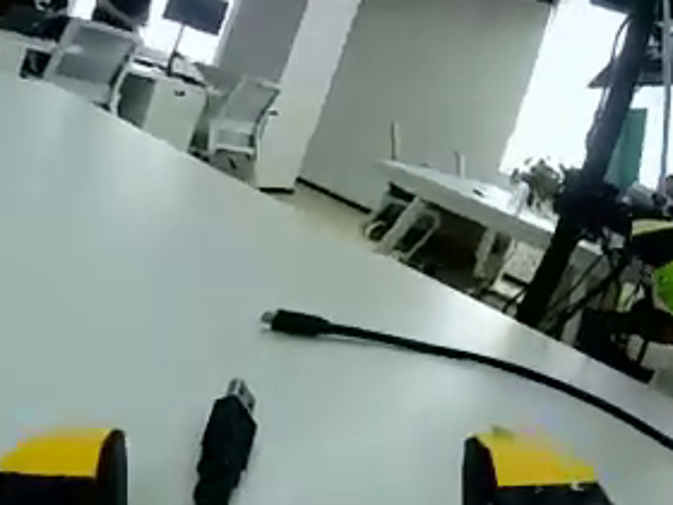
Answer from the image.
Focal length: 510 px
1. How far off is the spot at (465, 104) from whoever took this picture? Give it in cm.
452.9
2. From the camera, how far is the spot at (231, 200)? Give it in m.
0.476
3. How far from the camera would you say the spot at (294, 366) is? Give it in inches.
9.2
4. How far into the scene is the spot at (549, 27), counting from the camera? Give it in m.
4.022
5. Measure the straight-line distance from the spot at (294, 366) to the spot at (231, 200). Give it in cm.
27.6
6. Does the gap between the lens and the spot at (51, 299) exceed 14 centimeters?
yes
